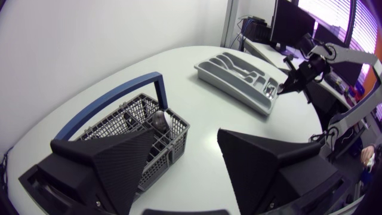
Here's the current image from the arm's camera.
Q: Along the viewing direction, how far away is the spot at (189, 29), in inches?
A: 35 in
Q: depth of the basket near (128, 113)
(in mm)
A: 264 mm
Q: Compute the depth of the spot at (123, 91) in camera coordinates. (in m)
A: 0.17 m
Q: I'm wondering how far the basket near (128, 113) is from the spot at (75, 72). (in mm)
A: 416 mm
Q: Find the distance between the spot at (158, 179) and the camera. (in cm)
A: 27 cm
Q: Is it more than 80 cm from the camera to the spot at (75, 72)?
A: No
